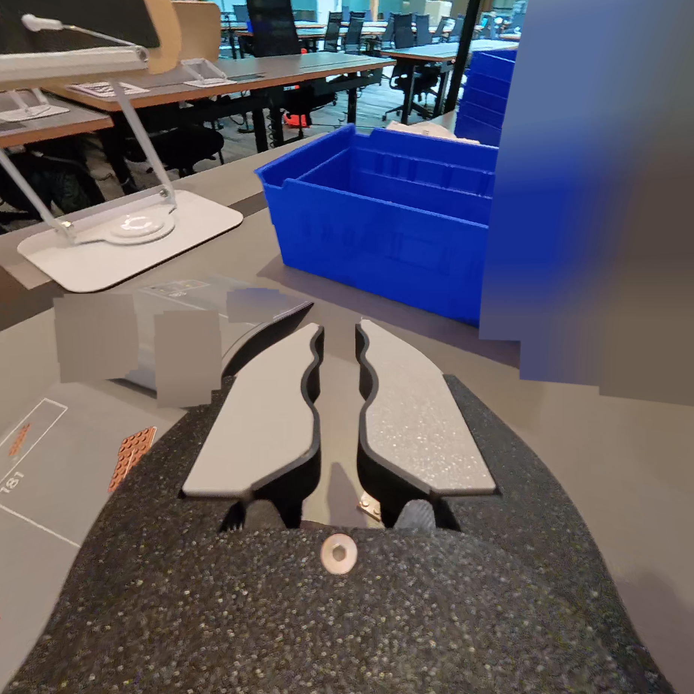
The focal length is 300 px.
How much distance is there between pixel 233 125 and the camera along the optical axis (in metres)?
3.819

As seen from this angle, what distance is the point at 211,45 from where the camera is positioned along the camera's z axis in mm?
1545

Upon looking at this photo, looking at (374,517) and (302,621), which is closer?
(302,621)

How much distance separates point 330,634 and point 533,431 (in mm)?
235

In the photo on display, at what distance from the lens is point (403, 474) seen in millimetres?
66

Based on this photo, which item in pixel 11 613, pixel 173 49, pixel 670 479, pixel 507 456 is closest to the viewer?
pixel 507 456

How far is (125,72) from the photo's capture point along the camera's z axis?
0.335m

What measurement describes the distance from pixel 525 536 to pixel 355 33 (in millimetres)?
7001

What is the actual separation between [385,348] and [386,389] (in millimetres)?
22

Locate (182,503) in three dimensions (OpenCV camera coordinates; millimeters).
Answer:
(-33, 32, 61)

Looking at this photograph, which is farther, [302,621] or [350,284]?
[350,284]

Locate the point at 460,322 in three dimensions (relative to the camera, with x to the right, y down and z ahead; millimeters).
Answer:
(114, -24, 304)

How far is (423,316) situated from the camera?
1.011 feet

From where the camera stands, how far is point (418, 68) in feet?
12.125

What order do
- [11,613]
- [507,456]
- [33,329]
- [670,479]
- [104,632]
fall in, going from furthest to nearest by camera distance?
[33,329] → [670,479] → [11,613] → [507,456] → [104,632]

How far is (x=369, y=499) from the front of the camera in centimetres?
18.9

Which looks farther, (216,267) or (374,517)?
(216,267)

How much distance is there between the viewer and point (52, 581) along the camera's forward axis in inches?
5.95

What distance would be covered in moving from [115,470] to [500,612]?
222 millimetres

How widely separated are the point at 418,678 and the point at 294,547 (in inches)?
0.91

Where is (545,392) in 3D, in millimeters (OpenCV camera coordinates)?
(164, 38, 252)

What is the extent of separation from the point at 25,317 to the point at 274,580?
0.377m

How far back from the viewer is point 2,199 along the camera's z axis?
149.3 cm
